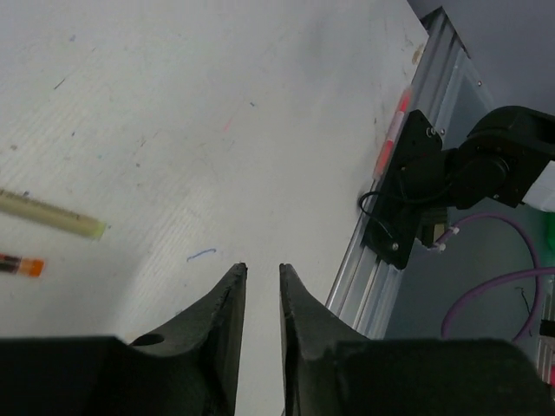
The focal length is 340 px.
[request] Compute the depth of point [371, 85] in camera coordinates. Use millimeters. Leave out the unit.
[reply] 395
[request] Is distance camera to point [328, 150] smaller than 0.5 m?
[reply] Yes
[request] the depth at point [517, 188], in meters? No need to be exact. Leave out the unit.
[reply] 0.29
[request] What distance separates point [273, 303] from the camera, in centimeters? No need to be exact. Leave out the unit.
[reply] 29
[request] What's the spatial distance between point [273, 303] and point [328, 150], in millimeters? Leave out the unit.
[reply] 161
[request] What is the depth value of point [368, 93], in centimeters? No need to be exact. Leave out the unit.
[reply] 39
